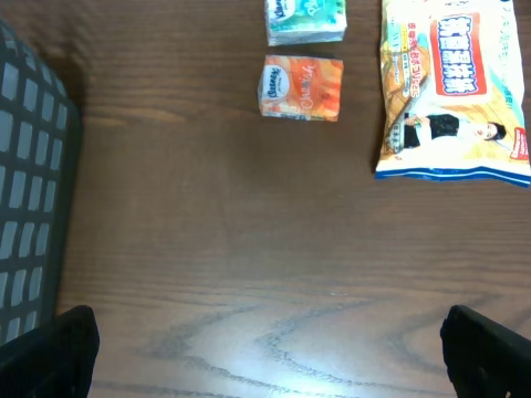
Question: How wide is the orange Kleenex pack @ (301, 79), for grasping purposes?
Answer: About 7.3 centimeters.

Question: Let me know the depth of the orange Kleenex pack @ (301, 79).
Answer: About 32.6 centimeters.

